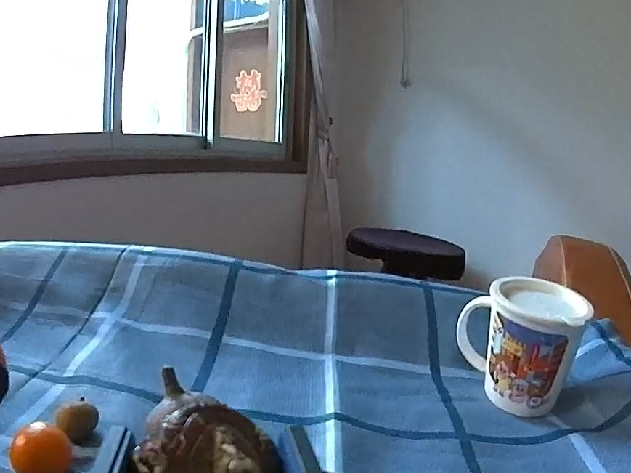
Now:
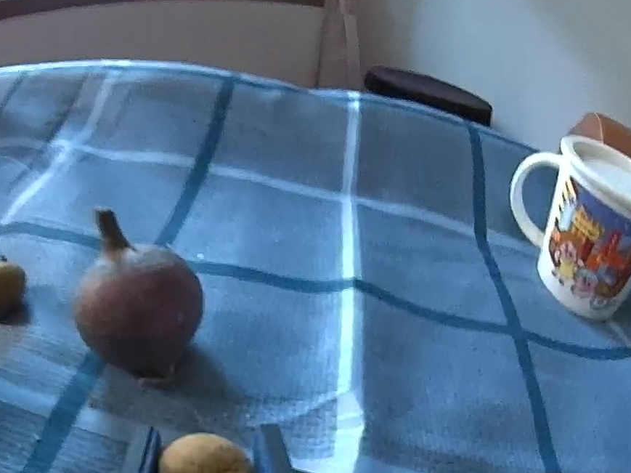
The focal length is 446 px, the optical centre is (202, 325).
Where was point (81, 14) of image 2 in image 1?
[91, 184]
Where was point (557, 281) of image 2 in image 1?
[498, 394]
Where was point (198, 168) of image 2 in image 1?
[214, 339]
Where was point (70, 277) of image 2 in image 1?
[130, 417]
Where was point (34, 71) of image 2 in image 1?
[73, 248]
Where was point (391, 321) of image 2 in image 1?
[363, 438]
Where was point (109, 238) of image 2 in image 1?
[171, 386]
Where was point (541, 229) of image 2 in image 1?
[483, 357]
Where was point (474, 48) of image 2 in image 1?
[445, 195]
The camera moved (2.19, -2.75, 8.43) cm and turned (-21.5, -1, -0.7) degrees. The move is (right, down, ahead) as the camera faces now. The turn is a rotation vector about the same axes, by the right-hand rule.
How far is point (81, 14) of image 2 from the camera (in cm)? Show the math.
In image 1: (91, 184)
Lens distortion: too large to triangulate
Depth by eye: about 108.1 cm
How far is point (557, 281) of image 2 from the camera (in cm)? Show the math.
In image 1: (498, 394)
Lens distortion: too large to triangulate
Depth by eye: about 22.1 cm
